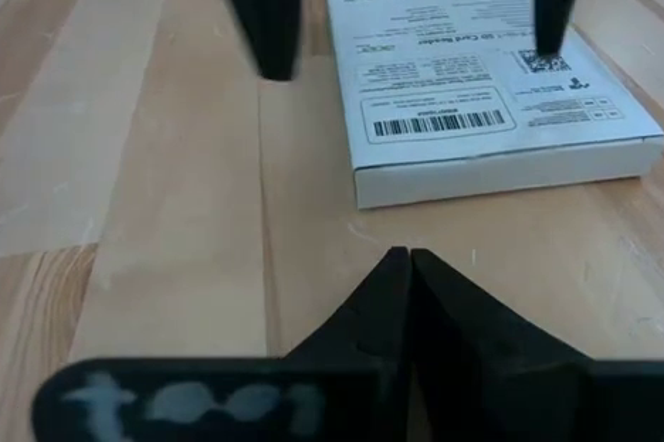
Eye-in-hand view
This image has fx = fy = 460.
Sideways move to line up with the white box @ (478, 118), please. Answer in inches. 0.9 right
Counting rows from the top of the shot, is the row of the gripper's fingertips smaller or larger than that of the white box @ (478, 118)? larger
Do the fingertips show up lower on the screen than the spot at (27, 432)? no
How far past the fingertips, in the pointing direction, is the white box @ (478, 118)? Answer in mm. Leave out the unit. 45
